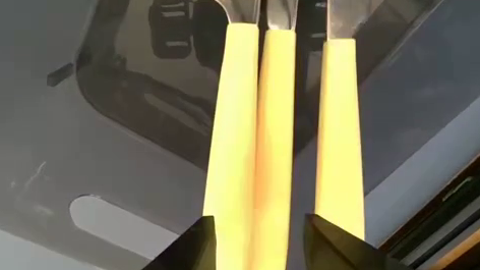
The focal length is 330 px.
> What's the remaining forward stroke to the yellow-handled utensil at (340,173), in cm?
0.9 cm.
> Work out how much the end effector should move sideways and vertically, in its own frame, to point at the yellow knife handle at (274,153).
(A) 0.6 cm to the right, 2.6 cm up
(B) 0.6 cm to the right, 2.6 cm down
A
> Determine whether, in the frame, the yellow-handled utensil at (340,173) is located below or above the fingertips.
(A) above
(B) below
A
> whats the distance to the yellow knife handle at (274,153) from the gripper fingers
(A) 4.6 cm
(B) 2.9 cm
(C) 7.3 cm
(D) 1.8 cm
B
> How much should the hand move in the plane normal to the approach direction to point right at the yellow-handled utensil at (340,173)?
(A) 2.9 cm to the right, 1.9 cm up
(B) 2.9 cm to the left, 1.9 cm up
A
